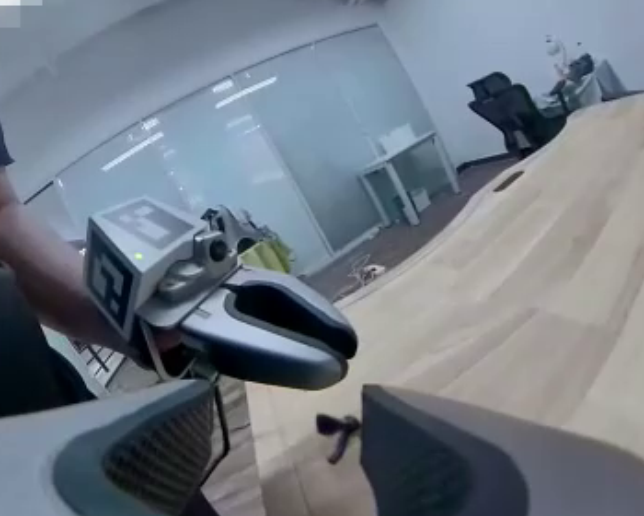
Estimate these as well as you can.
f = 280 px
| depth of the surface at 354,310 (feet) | 1.5 |
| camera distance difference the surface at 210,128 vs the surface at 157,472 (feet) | 9.1 |
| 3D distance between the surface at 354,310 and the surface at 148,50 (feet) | 12.3 |
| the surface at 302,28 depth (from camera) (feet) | 9.8 |
